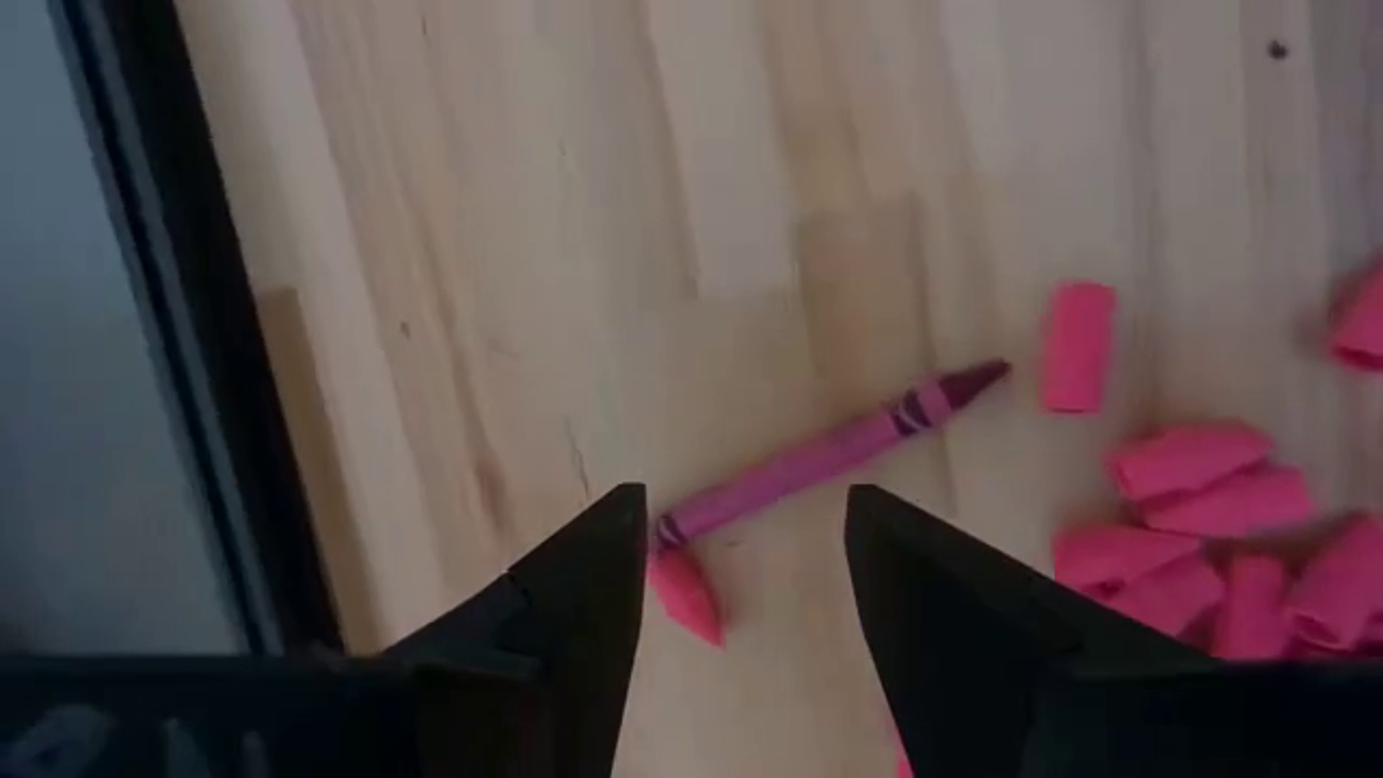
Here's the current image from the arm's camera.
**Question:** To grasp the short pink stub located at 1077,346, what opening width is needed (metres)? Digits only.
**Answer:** 0.011

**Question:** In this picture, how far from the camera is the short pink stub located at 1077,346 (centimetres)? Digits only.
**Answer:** 13.0

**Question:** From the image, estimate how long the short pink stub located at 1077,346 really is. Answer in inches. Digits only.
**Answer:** 1.0

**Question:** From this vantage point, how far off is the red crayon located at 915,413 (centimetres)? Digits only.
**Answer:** 14.3

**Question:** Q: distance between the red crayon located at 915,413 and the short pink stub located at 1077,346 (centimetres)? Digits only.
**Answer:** 3.2

